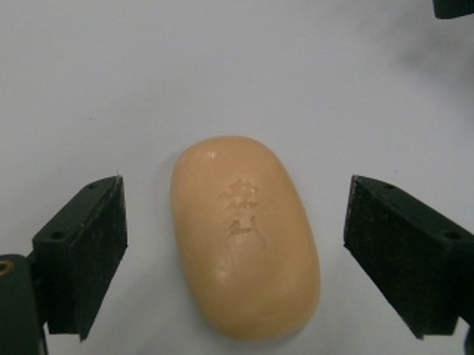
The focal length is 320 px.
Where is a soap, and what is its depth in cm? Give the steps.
Pixel: (246, 235)
Opposite edges: (180, 252), (309, 223)
Size in pixels = √((309 - 180)² + (252 - 223)²) = 132 px
Actual size ≈ 5.6 cm
Distance = focal length · actual size / size in pixels = 320 · 5.6 / 132 = 13.6 cm
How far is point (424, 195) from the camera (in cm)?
16.8
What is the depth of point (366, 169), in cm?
17.4
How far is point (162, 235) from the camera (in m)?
0.152
